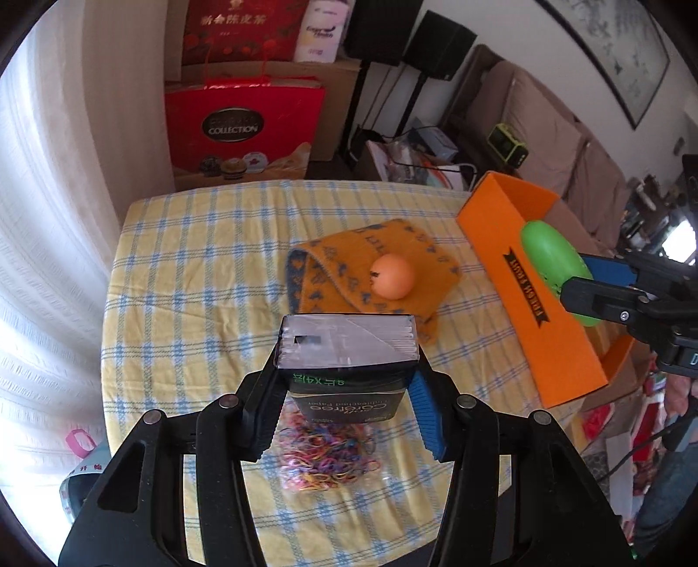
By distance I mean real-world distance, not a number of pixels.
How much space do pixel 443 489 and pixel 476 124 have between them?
43.25 inches

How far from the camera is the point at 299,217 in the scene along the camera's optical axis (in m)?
0.283

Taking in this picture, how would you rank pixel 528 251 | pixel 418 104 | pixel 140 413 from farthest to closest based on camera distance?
pixel 418 104, pixel 140 413, pixel 528 251

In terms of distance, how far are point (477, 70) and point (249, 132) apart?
0.918 m

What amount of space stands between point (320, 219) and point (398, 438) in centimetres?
23.2

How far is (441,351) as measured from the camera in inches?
9.51

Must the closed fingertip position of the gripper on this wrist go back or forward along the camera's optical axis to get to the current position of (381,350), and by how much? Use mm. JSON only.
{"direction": "back", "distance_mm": 38}

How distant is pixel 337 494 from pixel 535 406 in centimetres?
23.5

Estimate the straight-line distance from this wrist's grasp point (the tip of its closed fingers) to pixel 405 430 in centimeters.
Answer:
11.6

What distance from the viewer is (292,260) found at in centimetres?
24.4

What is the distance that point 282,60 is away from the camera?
15.17 inches

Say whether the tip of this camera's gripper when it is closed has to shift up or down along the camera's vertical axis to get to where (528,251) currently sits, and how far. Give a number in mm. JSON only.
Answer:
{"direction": "up", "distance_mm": 51}

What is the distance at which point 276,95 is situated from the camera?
1.240ft

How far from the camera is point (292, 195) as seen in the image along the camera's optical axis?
0.298m

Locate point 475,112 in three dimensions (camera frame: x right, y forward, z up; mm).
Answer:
(498, 807, 654)

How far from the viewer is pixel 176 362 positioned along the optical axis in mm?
175

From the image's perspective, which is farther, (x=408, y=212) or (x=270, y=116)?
(x=270, y=116)

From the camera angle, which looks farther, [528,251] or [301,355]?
[528,251]

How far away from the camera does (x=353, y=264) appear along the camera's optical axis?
237 millimetres

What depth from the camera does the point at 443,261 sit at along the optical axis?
0.902ft

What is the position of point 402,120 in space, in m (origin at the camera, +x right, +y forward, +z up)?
(0.202, 0.843, 0.587)

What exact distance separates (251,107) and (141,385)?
45.0 centimetres

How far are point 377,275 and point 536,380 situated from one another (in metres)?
0.235

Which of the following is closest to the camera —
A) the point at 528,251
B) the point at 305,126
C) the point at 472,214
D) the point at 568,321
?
the point at 528,251

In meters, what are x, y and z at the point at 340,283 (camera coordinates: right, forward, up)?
(-0.005, 0.228, -0.002)

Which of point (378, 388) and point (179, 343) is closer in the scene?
point (378, 388)

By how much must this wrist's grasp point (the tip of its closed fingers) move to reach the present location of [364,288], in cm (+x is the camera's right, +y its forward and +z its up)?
(1.5, 10.5, 2.9)
